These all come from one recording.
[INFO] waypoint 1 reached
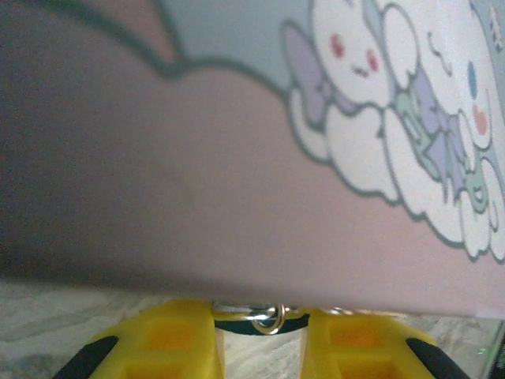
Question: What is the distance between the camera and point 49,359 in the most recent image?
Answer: 0.079 metres

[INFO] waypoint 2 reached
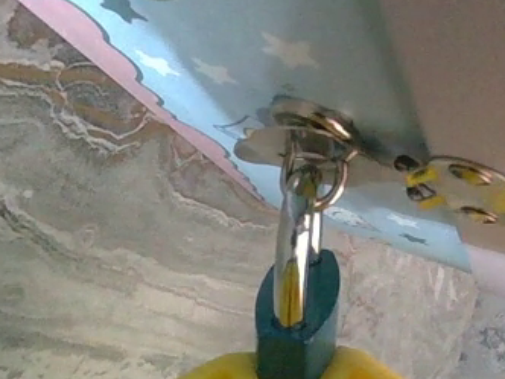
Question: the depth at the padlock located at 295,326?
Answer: 0.080 metres

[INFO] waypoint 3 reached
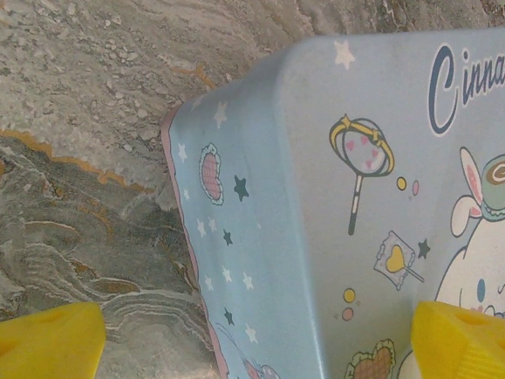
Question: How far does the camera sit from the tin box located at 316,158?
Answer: 0.069 metres

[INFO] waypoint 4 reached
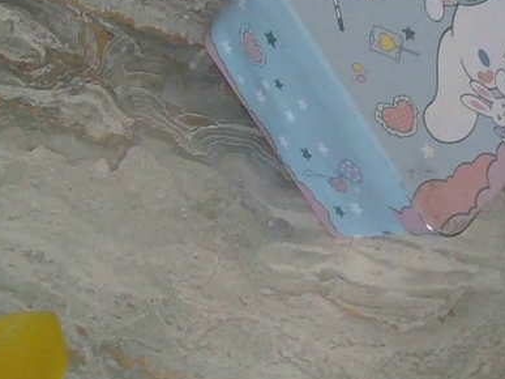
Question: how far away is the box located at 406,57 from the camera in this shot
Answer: 0.187 metres

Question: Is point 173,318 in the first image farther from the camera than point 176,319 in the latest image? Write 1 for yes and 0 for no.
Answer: 0

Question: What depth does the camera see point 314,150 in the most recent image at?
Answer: 0.214 metres

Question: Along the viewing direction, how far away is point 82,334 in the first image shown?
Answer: 0.084 metres

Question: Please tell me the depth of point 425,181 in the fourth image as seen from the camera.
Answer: 0.183 metres

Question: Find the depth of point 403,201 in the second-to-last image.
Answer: 0.085 metres

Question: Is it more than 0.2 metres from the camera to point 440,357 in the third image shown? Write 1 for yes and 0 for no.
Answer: 0

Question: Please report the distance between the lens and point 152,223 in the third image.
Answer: 0.127 metres

